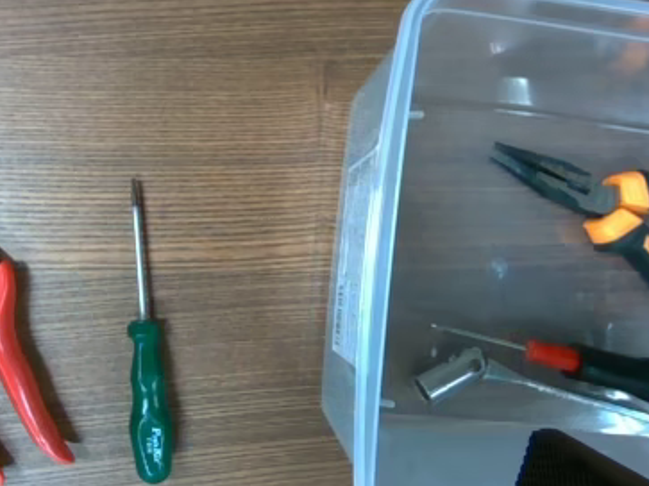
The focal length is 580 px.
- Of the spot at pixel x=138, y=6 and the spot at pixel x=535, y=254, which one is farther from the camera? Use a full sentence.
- Comparing the spot at pixel x=138, y=6 and the spot at pixel x=535, y=254, the more distant object is the spot at pixel x=535, y=254.
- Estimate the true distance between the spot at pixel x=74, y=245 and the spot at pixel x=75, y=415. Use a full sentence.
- As the crow flies, the spot at pixel x=74, y=245 to the spot at pixel x=75, y=415 is 3.1 inches.
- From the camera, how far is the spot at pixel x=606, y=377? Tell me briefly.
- The depth of the spot at pixel x=606, y=377 is 11.8 inches.
